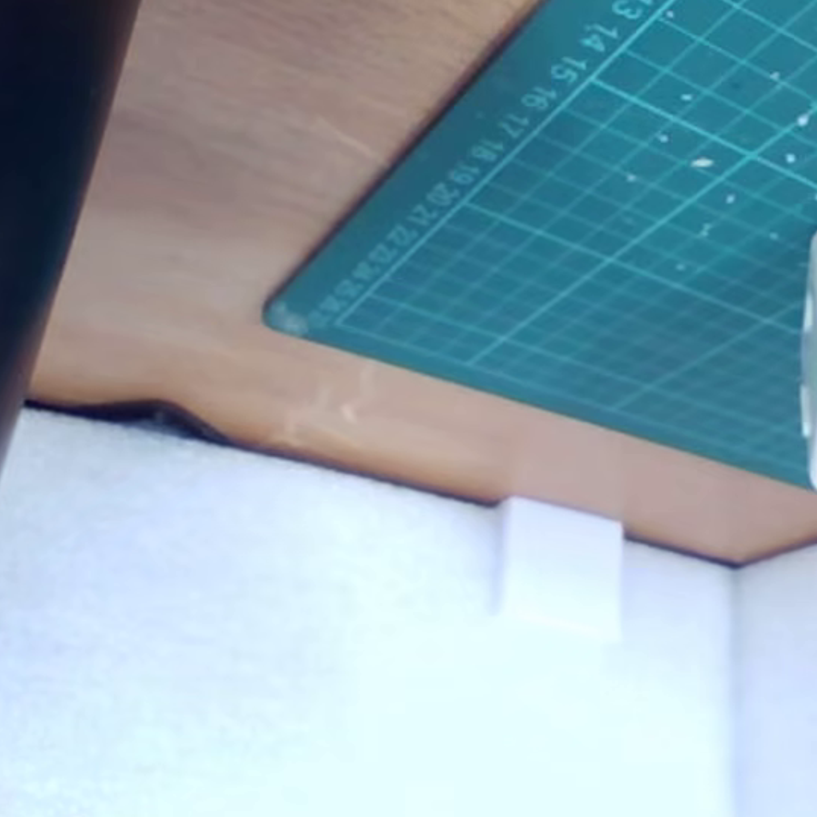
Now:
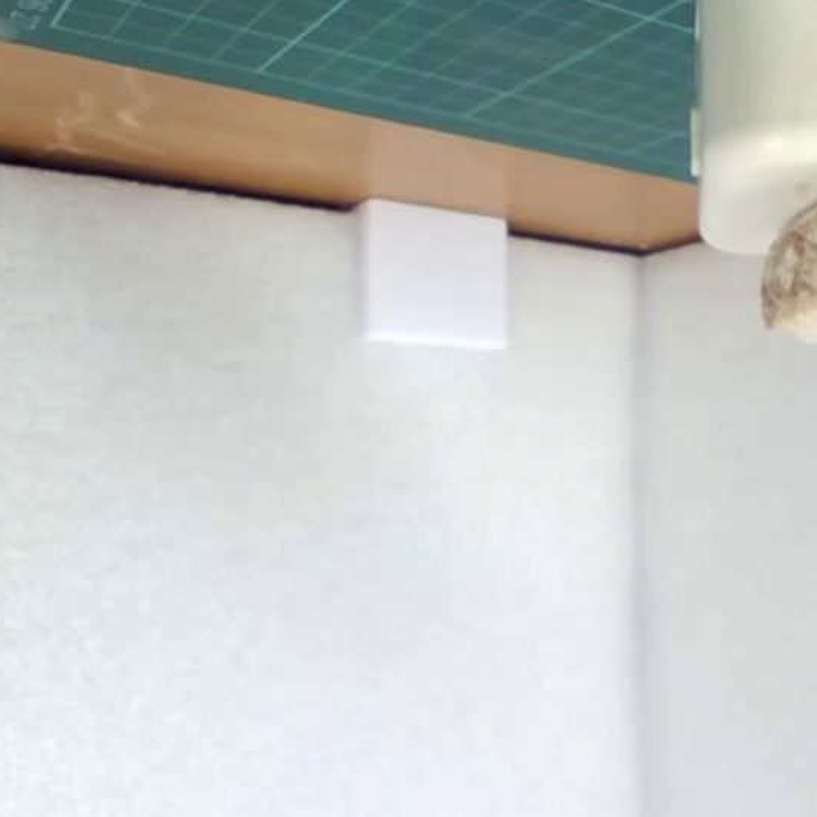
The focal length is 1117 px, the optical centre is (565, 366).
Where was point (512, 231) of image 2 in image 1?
[626, 534]
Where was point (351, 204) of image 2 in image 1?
[496, 501]
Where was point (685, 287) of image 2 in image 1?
[775, 596]
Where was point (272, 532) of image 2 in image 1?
[413, 789]
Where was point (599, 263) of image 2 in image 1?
[699, 571]
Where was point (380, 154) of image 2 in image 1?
[526, 455]
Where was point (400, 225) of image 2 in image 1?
[536, 518]
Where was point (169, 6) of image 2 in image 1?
[426, 309]
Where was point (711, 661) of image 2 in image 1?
out of view
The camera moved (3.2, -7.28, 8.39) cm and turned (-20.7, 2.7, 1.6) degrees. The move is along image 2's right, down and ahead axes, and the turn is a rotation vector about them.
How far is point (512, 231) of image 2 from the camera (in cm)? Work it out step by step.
Match in image 1: (626, 534)
Lens distortion: small
Corrected for the turn = (626, 534) rotated by (20.7, -2.7, -1.6) degrees = (572, 125)
Disparity in y = 125 - 231 = -106 px
Pixels from centre = 125 - 366 = -241 px
Depth = (focal length × move down - pixels from centre × move ahead) / disparity = (1117 × (-7.28) - (-241) × 8.39) / (-106) = (-8131.76 - (-2021.99)) / (-106) = -6109.77 / (-106) = 57.6 cm
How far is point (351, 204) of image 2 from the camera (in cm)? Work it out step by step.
Match in image 1: (496, 501)
Lens distortion: small
Corrected for the turn = (496, 501) rotated by (20.7, -2.7, -1.6) degrees = (438, 94)
Disparity in y = 94 - 204 = -110 px
Pixels from centre = 94 - 366 = -272 px
Depth = (focal length × move down - pixels from centre × move ahead) / disparity = (1117 × (-7.28) - (-272) × 8.39) / (-110) = (-8131.76 - (-2282.08)) / (-110) = -5849.68 / (-110) = 53.2 cm
